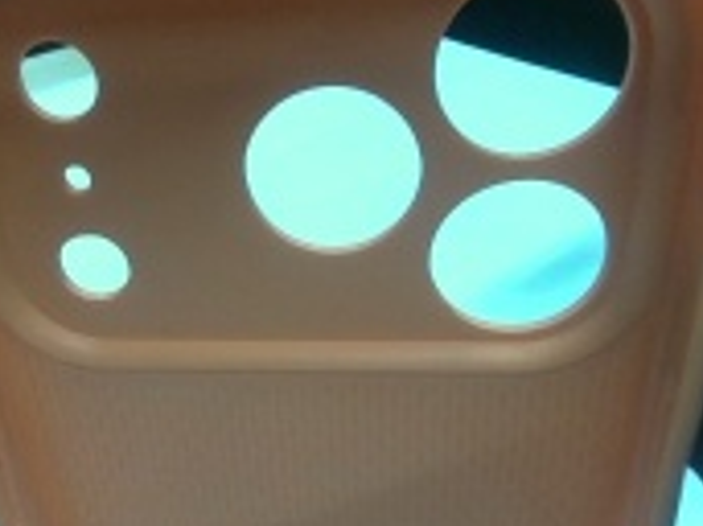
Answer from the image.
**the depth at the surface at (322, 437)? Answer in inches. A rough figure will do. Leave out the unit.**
4

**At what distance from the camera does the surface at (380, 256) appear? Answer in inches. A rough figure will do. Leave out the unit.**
3

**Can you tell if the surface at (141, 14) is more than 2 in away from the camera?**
yes

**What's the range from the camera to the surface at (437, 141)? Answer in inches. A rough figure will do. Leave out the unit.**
3

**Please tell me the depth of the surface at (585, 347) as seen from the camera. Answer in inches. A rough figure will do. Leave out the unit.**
3

